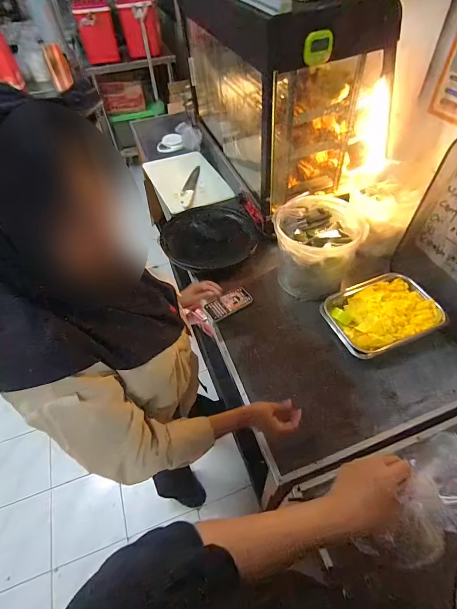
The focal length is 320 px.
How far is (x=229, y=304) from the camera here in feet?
3.25

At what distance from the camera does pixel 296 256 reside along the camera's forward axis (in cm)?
87.6

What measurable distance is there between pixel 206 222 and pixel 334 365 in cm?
67.1

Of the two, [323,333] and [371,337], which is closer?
[371,337]

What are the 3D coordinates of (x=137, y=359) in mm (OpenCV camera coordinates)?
(-157, 95, 554)

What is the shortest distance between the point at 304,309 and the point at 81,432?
70.4cm

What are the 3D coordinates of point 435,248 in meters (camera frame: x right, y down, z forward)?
(0.669, -0.180, 1.033)

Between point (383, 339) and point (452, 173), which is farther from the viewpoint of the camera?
point (452, 173)

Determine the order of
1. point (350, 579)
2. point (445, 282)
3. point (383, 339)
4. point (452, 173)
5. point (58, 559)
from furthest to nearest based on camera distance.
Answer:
point (58, 559), point (445, 282), point (452, 173), point (383, 339), point (350, 579)

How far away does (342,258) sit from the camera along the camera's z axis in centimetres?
86.2

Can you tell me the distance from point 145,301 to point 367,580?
2.037ft

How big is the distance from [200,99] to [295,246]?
3.404 feet

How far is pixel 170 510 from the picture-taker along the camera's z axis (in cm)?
136.9

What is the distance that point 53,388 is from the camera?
0.46 metres

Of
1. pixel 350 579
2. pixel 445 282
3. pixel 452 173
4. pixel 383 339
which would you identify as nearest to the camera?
pixel 350 579

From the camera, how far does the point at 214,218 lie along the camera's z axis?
3.891ft

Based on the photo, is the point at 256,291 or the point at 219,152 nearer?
the point at 256,291

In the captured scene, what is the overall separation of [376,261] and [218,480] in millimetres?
1123

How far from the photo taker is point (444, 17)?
0.83 meters

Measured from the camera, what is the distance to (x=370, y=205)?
41.58 inches

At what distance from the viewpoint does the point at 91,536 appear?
1307 millimetres

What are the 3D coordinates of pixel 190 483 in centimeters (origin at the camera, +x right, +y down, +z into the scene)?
(-16.4, 77.6, 138.9)

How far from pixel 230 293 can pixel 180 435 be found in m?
0.52
